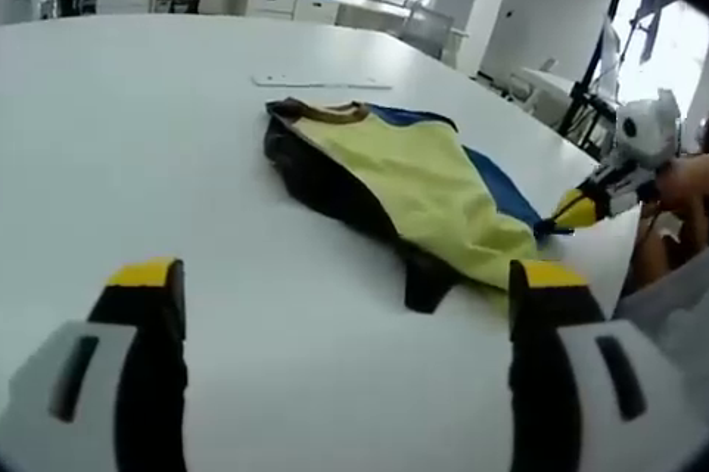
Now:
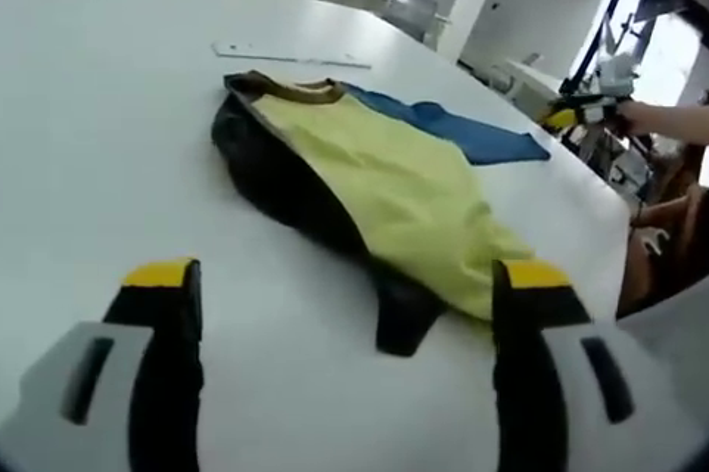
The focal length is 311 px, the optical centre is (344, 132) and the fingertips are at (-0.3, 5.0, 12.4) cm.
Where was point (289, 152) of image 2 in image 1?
[331, 161]
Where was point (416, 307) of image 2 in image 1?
[436, 274]
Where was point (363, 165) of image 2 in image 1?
[387, 169]
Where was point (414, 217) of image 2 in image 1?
[433, 208]
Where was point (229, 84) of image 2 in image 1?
[271, 110]
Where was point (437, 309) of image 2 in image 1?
[453, 278]
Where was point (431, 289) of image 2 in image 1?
[448, 263]
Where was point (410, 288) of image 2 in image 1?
[431, 260]
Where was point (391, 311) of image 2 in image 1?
[416, 277]
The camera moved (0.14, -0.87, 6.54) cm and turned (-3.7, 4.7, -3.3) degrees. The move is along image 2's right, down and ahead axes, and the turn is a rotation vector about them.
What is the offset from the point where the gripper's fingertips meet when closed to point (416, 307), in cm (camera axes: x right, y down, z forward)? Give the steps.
In image 1: (436, 274)
Lens distortion: too large to triangulate
Depth: about 17.5 cm
Right of the camera: about 4.6 cm
Down from the camera: about 11.3 cm
From the fingertips = (right, down, depth) - fingertips = (4.6, 11.3, 17.5) - (-0.3, 5.0, 12.4) = (4.9, 6.3, 5.1) cm
Between the fingers? no
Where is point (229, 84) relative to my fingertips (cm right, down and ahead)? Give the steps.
In image 1: (271, 110)
Lens distortion: too large to triangulate
Depth: about 33.3 cm
Right of the camera: about -13.1 cm
Down from the camera: about -5.4 cm
From the fingertips = (right, down, depth) - fingertips = (-13.1, -5.4, 33.3) - (-0.3, 5.0, 12.4) = (-12.8, -10.4, 20.9) cm
Between the fingers? no
